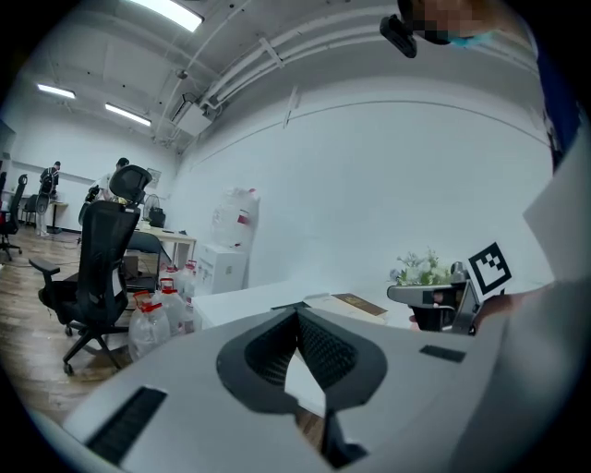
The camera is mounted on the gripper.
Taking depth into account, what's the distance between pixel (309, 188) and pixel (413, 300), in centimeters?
~86.2 centimeters
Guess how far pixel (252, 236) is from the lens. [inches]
~44.4 inches
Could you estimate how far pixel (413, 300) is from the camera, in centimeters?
~16.1 centimeters
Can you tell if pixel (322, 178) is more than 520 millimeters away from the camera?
yes
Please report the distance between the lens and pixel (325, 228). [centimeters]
~81.7 centimeters
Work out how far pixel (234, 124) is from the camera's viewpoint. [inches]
~69.4 inches
